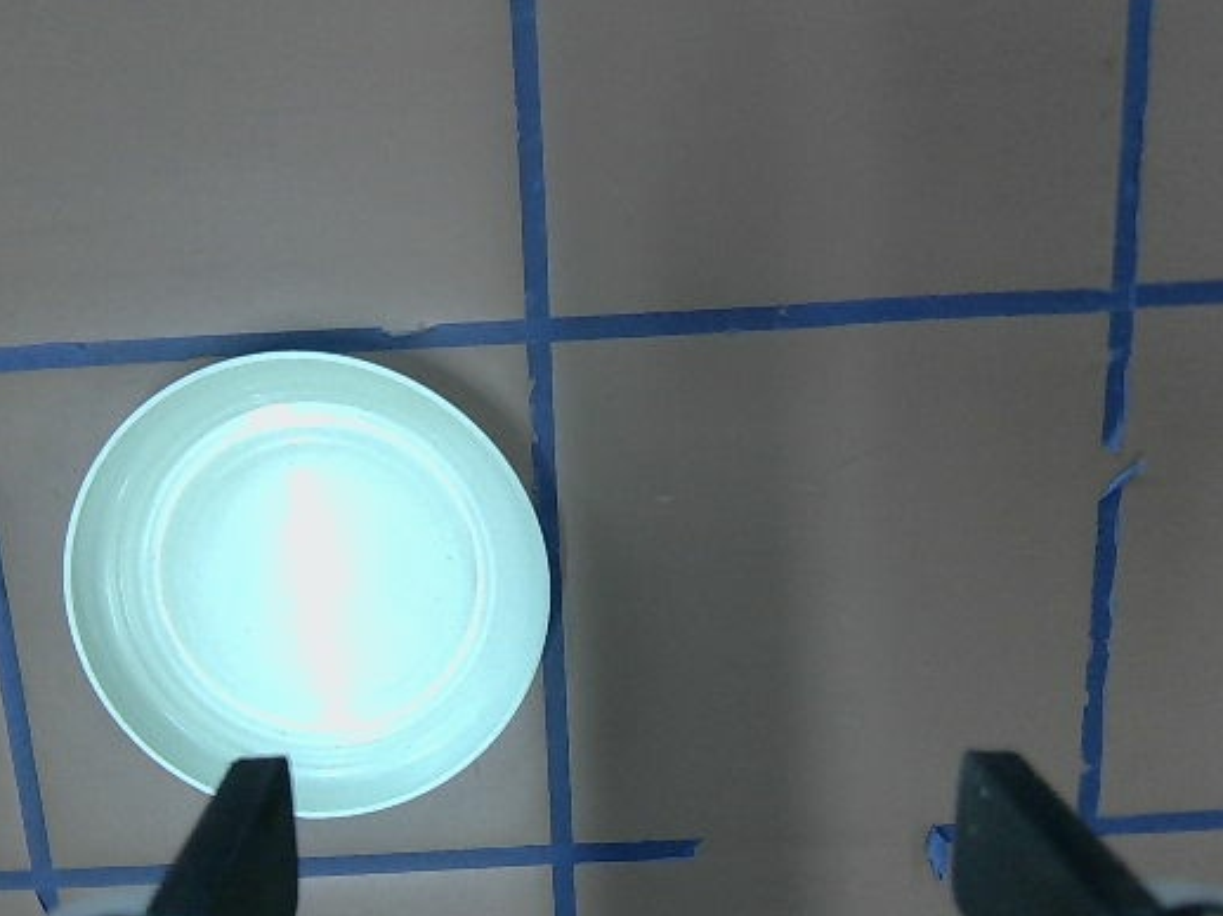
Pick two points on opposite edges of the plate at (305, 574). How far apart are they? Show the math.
True span ≈ 19.7 cm
Opposite edges: (72, 520), (541, 643)
Span in pixels = √((541 - 72)² + (643 - 520)²) = 485 px
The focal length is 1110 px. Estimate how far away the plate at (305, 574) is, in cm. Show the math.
Depth = focal length · true span / span in pixels = 1110 · 19.7 / 485 = 45.1 cm
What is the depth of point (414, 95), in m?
0.434
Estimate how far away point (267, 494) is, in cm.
46.1
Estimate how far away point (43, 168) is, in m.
0.439
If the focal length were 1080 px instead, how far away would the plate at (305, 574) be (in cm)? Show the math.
Depth = focal length · true span / span in pixels = 1080 · 19.7 / 485 = 43.9 cm
